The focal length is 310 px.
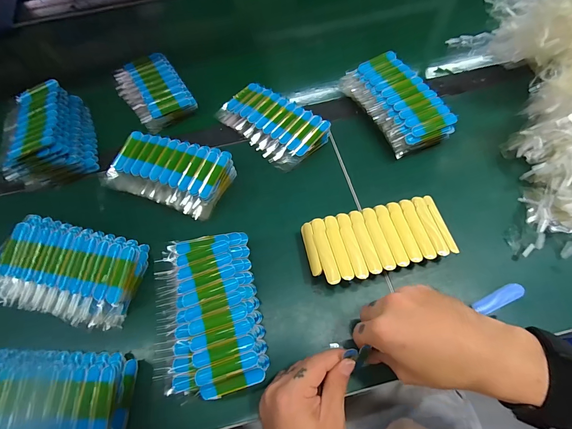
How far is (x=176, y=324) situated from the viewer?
31.9 cm

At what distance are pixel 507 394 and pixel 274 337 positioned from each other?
0.683 feet

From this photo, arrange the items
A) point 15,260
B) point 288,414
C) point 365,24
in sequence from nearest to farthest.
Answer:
point 288,414 < point 15,260 < point 365,24

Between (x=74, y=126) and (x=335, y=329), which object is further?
(x=74, y=126)

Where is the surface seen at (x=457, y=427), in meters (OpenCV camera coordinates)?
(0.251, 0.314, 0.451)

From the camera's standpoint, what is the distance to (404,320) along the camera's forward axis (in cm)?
24.3

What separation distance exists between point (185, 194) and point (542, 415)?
386 millimetres

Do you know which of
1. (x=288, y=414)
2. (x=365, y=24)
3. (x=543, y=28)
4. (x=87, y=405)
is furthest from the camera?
(x=365, y=24)

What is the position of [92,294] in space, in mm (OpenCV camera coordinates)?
(-213, 88, 337)

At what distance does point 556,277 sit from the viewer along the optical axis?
0.344 m

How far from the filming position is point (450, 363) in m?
0.223

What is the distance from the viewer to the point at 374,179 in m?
0.414

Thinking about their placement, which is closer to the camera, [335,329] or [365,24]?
[335,329]

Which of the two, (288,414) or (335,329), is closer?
(288,414)

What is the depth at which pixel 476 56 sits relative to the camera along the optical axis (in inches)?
19.42

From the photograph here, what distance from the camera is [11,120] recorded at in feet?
1.494

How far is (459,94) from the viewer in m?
0.481

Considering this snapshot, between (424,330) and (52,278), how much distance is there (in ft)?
1.263

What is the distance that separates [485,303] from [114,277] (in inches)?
15.85

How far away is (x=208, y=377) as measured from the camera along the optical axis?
0.956 ft

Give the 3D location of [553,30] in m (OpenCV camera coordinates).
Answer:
(0.347, -0.239, 0.398)

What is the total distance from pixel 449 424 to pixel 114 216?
1.852 ft

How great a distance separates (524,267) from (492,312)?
0.256 ft
